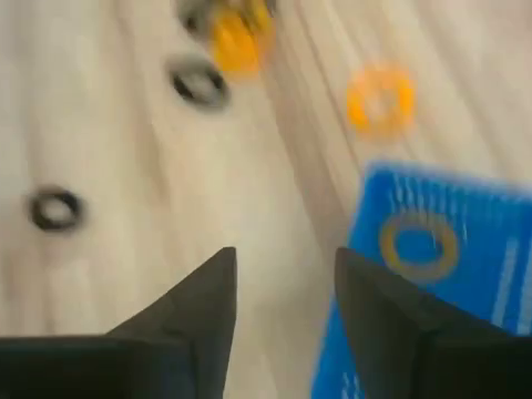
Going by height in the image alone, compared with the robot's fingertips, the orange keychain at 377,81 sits higher.
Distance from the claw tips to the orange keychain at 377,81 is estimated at 24.1 cm.
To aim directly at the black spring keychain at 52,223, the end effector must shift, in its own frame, down.
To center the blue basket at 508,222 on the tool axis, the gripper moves 14.7 cm to the right and 3.4 cm down.
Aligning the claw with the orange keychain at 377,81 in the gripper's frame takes 9.1 cm to the right and 4.4 cm up.
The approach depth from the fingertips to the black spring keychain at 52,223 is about 21.8 cm.
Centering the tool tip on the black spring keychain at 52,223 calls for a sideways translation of 20.5 cm to the left.
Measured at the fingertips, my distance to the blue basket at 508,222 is 18.5 cm.
